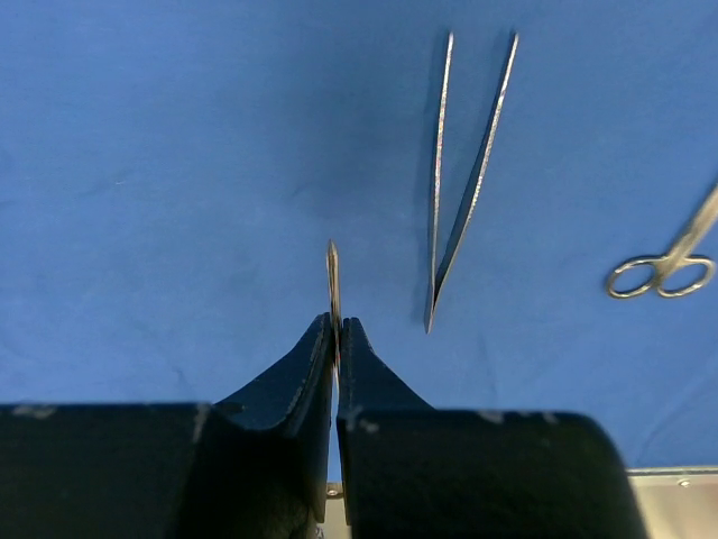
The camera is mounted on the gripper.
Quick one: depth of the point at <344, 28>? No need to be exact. 5 in
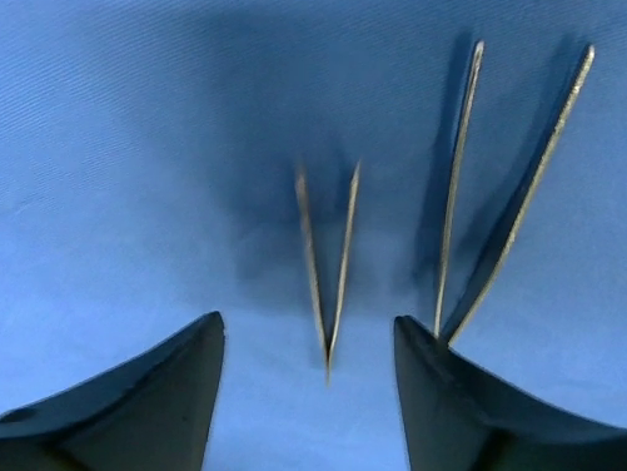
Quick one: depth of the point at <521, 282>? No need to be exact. 6 in
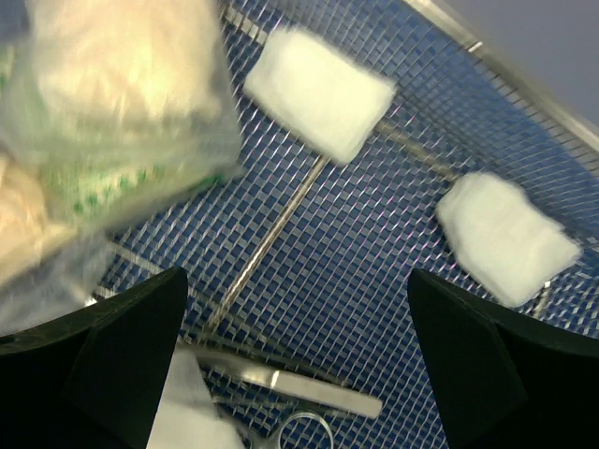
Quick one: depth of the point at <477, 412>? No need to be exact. 4 in
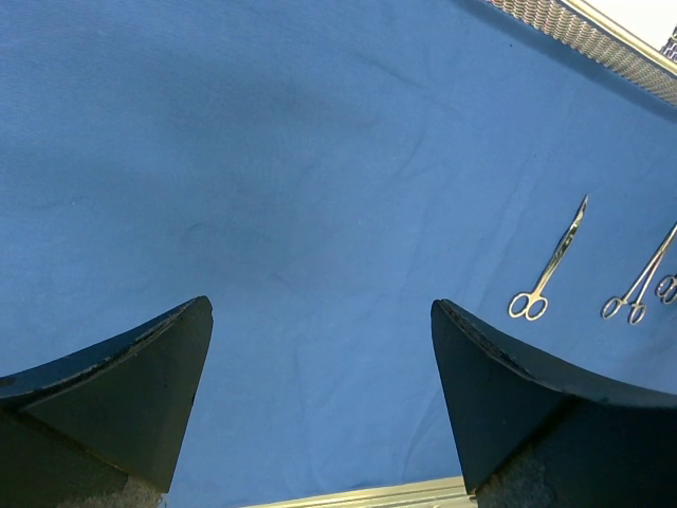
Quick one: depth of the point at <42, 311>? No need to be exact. 10 in
